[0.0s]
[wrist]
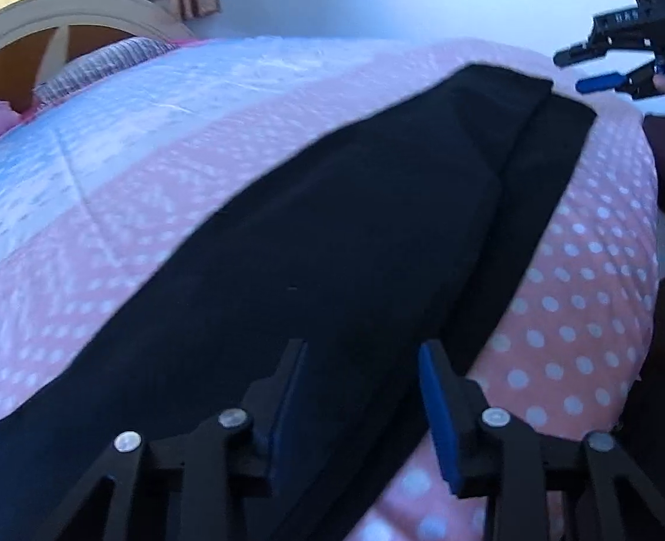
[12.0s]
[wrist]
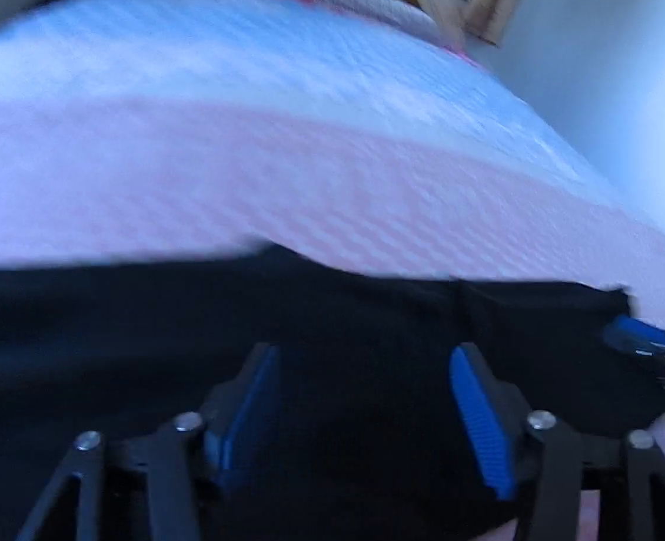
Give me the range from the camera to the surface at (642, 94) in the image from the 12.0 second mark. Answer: ~113.3 cm
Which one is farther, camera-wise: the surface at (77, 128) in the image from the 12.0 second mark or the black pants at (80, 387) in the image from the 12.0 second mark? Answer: the surface at (77, 128) in the image from the 12.0 second mark
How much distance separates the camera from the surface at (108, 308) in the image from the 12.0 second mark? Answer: ~14.3 cm
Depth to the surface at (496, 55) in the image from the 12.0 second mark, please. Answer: ~168.3 cm
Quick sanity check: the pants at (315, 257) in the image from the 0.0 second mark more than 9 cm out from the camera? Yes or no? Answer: yes
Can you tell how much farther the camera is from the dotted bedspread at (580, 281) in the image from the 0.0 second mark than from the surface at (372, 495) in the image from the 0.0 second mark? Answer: ~5.9 cm
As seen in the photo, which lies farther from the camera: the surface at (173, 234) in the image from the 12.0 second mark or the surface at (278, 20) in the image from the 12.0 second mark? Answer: the surface at (278, 20) in the image from the 12.0 second mark
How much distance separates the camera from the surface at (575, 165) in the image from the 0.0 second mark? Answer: ~26.7 cm
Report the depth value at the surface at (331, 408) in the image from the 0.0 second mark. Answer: ~14.4 cm
